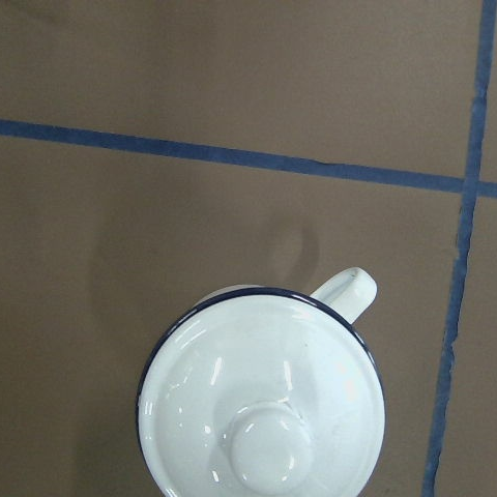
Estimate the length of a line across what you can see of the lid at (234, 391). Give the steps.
Real size ≈ 9.2 cm
Edges: (140, 391), (381, 391)
Apparent size = 381 - 140 = 241 px
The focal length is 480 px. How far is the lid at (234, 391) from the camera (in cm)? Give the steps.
Distance from the camera = focal length · real size / apparent size = 480 · 9.2 / 241 = 18.3 cm
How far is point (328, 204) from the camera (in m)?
0.310
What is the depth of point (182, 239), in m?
0.309
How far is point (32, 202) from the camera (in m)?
0.307
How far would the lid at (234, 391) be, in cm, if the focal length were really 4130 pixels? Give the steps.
Distance from the camera = focal length · real size / apparent size = 4130 · 9.2 / 241 = 157.7 cm
